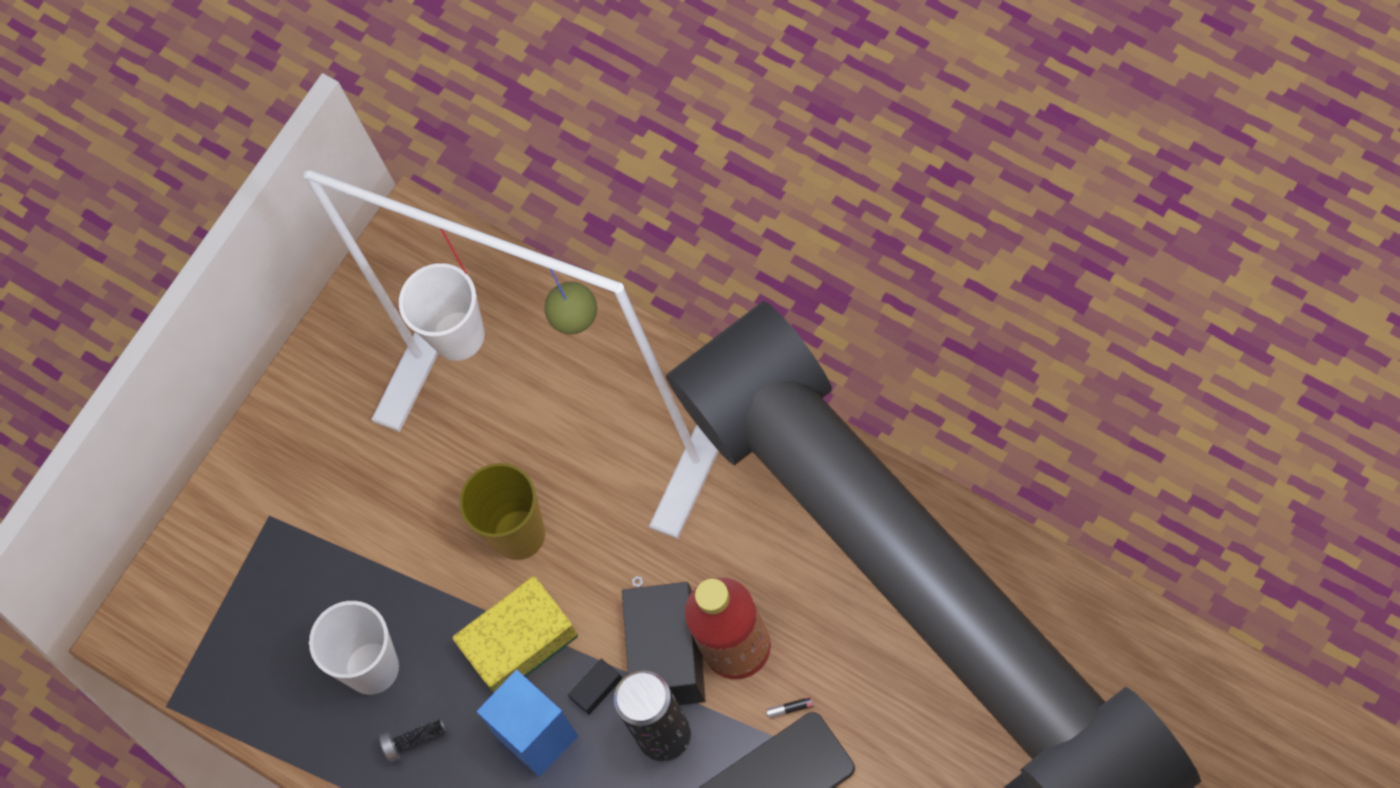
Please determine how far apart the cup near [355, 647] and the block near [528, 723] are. 0.23 m.
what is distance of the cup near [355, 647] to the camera 3.60 m.
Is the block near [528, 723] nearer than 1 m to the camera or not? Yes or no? No.
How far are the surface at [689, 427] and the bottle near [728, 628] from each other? 0.29 m.
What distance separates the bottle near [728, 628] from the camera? 3.42 m.
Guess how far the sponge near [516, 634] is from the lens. 3.54 m.
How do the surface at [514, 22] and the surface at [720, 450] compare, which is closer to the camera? The surface at [720, 450].
